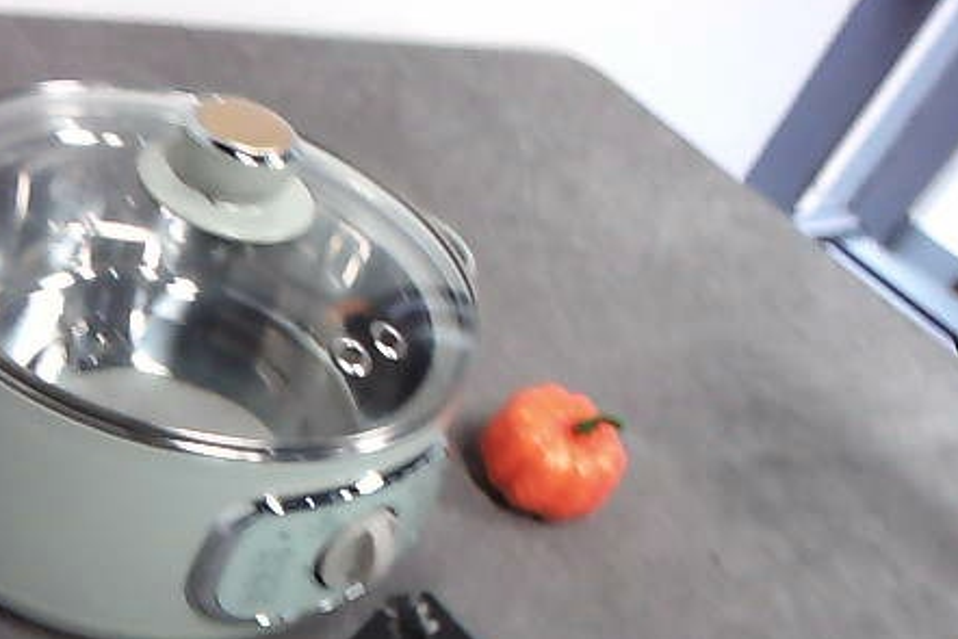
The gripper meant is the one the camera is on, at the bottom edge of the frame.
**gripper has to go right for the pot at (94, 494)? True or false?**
false

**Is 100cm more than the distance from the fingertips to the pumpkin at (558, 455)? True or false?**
true

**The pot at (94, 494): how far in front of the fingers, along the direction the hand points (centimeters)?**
19.3cm

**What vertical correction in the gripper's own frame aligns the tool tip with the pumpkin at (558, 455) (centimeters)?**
down: 13.3cm

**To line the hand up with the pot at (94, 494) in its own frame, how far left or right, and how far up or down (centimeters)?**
left: 10.8cm, down: 6.8cm

